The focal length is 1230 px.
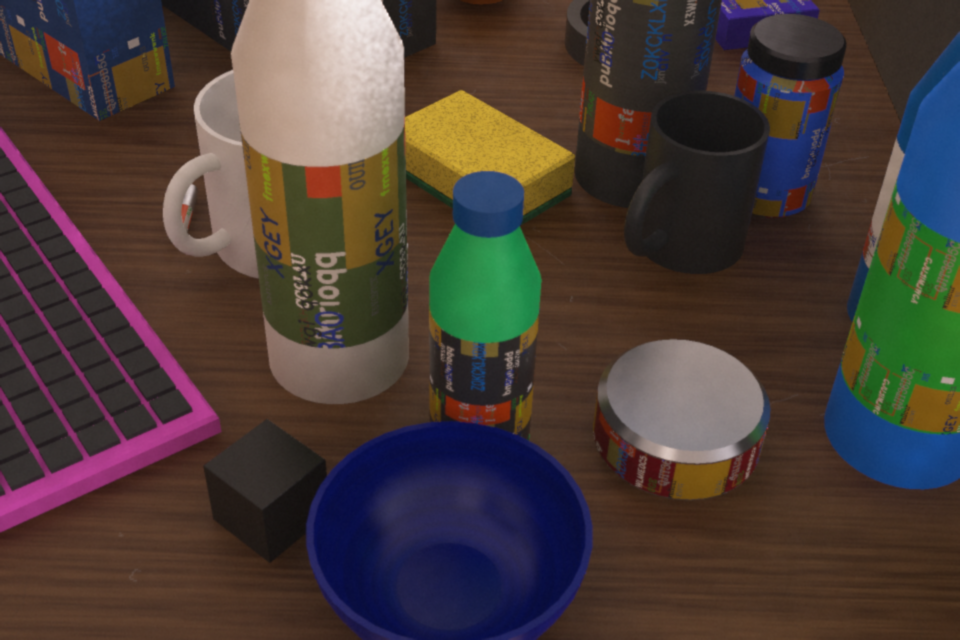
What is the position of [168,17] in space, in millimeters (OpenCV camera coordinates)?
(-239, -232, 941)

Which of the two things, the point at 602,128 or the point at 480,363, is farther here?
the point at 602,128

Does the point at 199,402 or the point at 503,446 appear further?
the point at 199,402

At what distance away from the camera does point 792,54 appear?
69.5 centimetres

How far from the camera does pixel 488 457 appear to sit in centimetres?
57.4

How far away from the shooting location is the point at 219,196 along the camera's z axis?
68.8cm

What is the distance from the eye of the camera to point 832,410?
0.625m

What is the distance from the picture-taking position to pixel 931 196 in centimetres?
51.1

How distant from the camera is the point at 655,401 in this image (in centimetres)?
59.9

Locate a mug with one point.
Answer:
(698, 182)

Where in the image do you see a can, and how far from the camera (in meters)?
(680, 419), 0.590 meters

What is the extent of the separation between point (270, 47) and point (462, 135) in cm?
27.1

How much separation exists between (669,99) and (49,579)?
42.2 cm

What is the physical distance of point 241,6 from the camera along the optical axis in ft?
2.828

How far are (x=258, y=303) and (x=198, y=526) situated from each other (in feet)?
0.525

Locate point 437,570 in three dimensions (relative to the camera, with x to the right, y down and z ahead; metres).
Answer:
(-0.019, 0.114, 0.559)

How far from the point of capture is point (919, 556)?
0.577 meters

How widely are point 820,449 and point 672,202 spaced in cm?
16.5

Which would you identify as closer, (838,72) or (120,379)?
(120,379)
